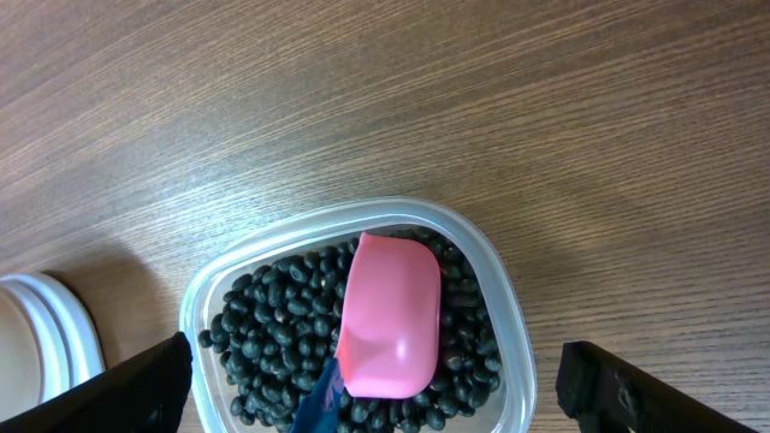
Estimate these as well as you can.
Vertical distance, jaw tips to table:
5.3 in
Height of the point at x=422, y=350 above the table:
2.7 in
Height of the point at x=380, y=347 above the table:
3.1 in
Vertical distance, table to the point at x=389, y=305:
2.8 in
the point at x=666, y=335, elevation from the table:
0.0 in
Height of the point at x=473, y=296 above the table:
1.6 in
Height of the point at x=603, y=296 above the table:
0.0 in
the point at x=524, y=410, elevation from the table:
2.8 in
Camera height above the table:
8.7 in
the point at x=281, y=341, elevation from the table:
2.4 in
